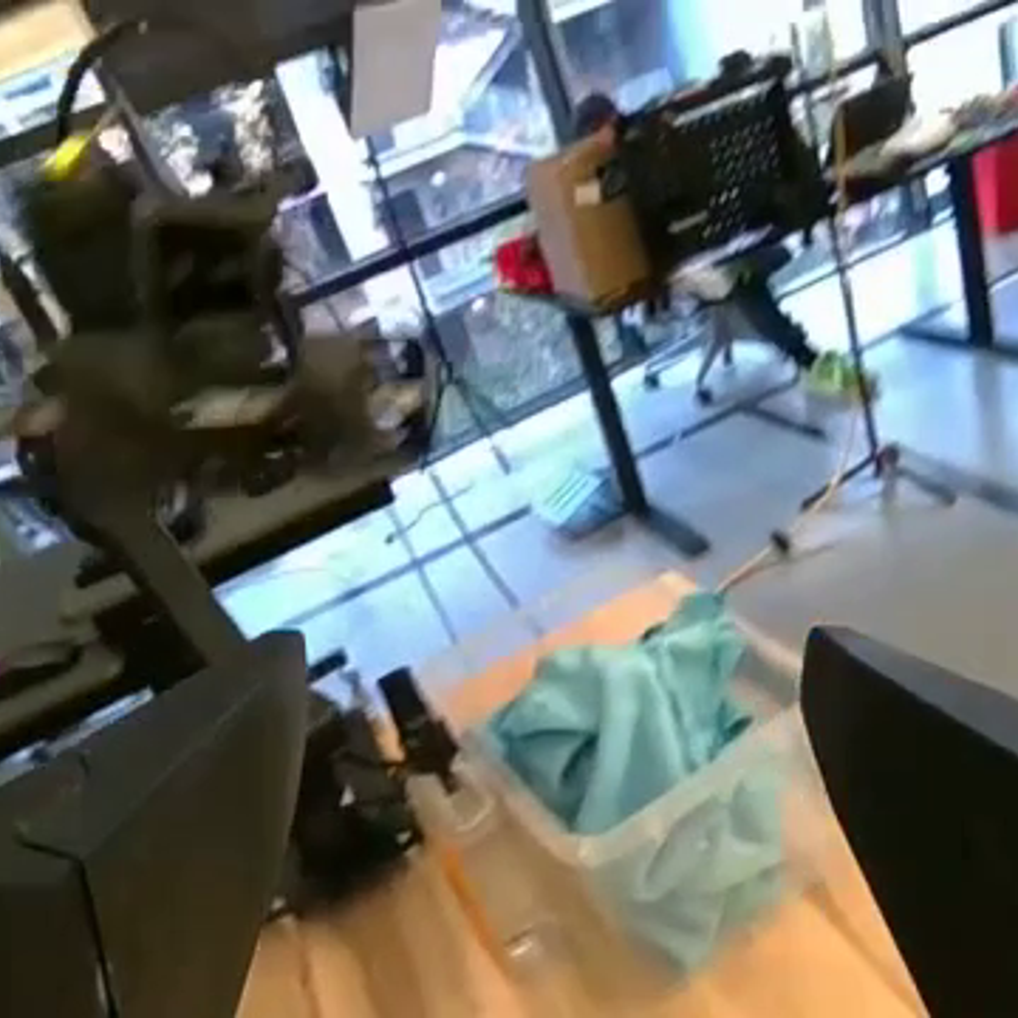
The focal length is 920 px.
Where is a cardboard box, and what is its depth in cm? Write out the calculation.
Position in the image: (586, 227)
Opposite edges: (562, 152), (609, 303)
Size in the image = √((609 - 562)² + (303 - 152)²) = 158 px
Real size ≈ 39.4 cm
Distance from the camera = focal length · real size / size in the image = 920 · 39.4 / 158 = 229.4 cm
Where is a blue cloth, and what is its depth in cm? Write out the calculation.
Position in the image: (623, 719)
Opposite edges: (585, 648), (771, 894)
Size in the image = √((771 - 585)² + (894 - 648)²) = 308 px
Real size ≈ 18.3 cm
Distance from the camera = focal length · real size / size in the image = 920 · 18.3 / 308 = 54.7 cm
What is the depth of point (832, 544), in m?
2.457
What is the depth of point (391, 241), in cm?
354.2
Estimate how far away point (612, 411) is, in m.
2.844
